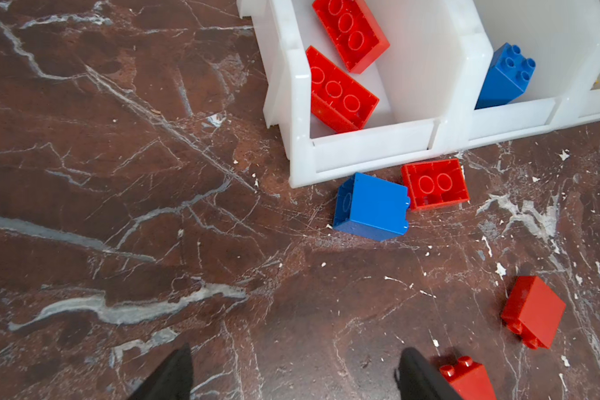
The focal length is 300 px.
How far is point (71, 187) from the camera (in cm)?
18.4
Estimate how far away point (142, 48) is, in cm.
21.6
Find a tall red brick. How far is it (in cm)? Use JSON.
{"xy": [472, 390], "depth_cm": 19.5}
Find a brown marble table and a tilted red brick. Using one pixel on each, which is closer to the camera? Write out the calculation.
Brown marble table: at (57, 163), depth ≈ 18.5 cm
Tilted red brick: at (533, 311), depth ≈ 22.1 cm
Depths: 18.5 < 22.1
Answer: brown marble table
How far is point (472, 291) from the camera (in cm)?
23.1
